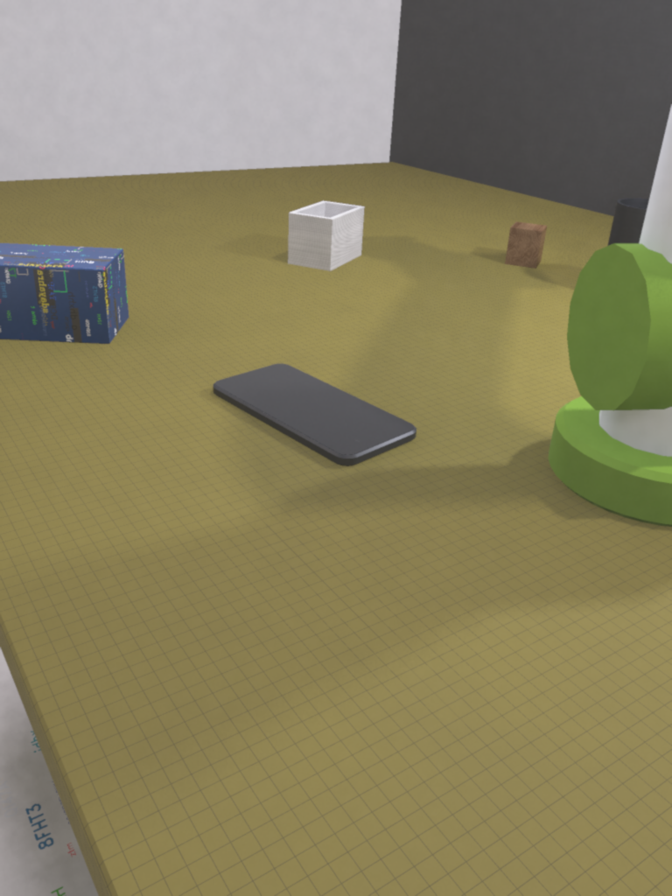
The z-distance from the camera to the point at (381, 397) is 0.600 m.
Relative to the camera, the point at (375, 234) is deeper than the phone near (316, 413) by 0.542 m.
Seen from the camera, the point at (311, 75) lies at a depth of 3.444 m.
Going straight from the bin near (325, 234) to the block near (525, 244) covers 0.258 m.
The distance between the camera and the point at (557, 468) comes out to 0.494 m.
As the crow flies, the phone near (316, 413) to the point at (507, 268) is 0.514 m.
